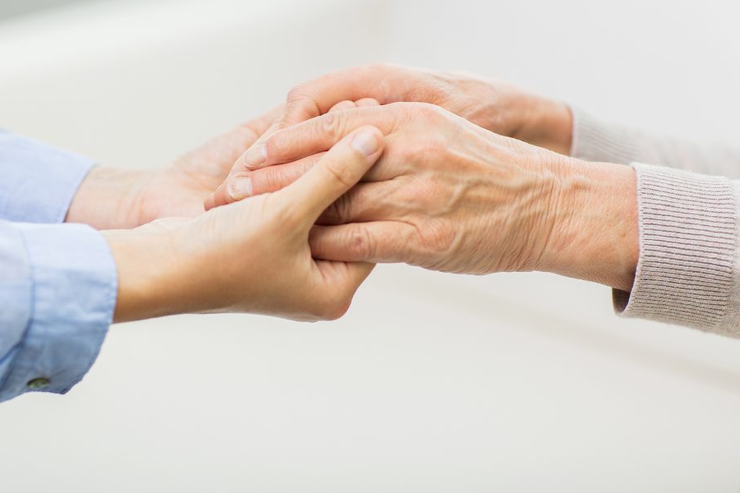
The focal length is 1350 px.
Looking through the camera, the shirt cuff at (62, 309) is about 63.5 centimetres away.
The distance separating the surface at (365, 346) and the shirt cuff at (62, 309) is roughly 34.3 centimetres.
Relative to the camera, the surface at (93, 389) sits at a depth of 87.2 centimetres.
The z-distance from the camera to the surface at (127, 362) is 90.7 centimetres.
